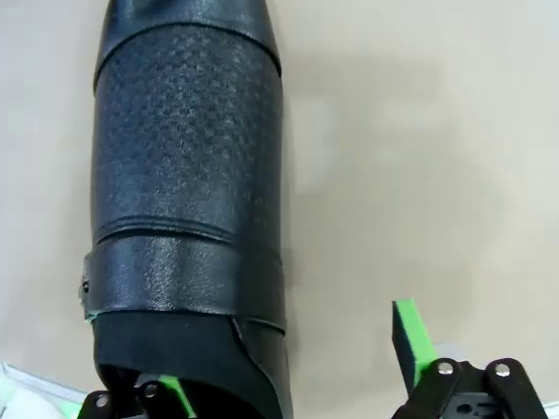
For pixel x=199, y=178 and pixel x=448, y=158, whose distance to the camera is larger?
pixel x=448, y=158
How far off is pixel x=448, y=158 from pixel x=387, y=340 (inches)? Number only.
4.3
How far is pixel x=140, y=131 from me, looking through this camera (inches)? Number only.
4.3
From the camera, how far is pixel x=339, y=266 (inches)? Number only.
7.2
